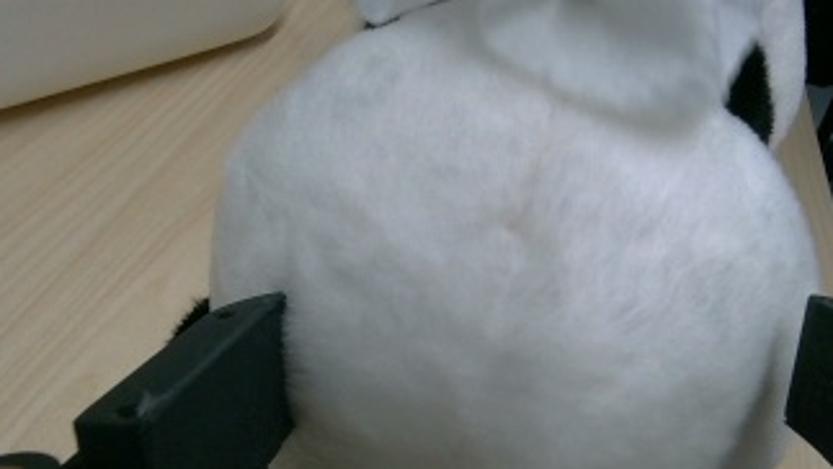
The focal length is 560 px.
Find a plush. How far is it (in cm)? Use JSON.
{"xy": [509, 207], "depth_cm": 8.4}
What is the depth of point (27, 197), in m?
0.20
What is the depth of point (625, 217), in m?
0.09
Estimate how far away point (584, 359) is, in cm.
7.3
